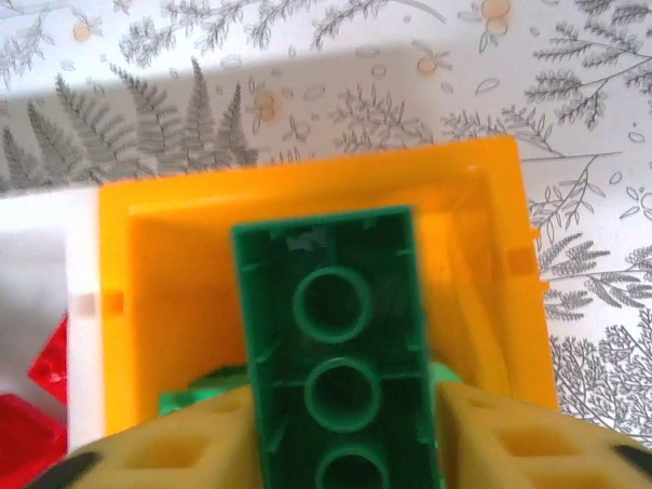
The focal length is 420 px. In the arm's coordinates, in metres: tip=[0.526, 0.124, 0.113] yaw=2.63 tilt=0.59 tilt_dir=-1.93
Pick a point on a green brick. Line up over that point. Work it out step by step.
Green brick: pixel (338, 340)
Where the gripper would land: (353, 403)
Offset right in the picture ≈ -0.001 m
Offset up in the picture ≈ 0.014 m
Picture right, in the arm's axes = (cos(yaw), sin(yaw)) = (cos(2.63), sin(2.63)) = (-0.872, 0.490)
Picture up, in the arm's axes = (-sin(yaw), cos(yaw)) = (-0.490, -0.872)
Move = offset right · picture right + offset up · picture up = -0.001 · (-0.872, 0.490) + 0.014 · (-0.490, -0.872) = (-0.006, -0.013) m
Goal = tip + move = (0.526, 0.124) + (-0.006, -0.013) = (0.520, 0.111) m
Distance to move = √((-0.006)² + (-0.013)²) = 0.014 m
Lined up to begin with (within 0.02 m)? 0.014 < 0.02, so yes
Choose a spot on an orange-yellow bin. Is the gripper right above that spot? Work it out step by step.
Orange-yellow bin: pixel (162, 265)
Where the gripper would land: (353, 403)
Offset right in the picture ≈ -0.062 m
Offset up in the picture ≈ 0.034 m
Picture right, in the arm's axes = (cos(yaw), sin(yaw)) = (cos(2.63), sin(2.63)) = (-0.872, 0.490)
Picture up, in the arm's axes = (-sin(yaw), cos(yaw)) = (-0.490, -0.872)
Move = offset right · picture right + offset up · picture up = -0.062 · (-0.872, 0.490) + 0.034 · (-0.490, -0.872) = (0.037, -0.060) m
Goal = tip + move = (0.526, 0.124) + (0.037, -0.060) = (0.563, 0.064) m
Distance to move = √(0.037² + (-0.060)²) = 0.070 m
Lined up (within 0.02 m)? 0.070 ≥ 0.02, so no
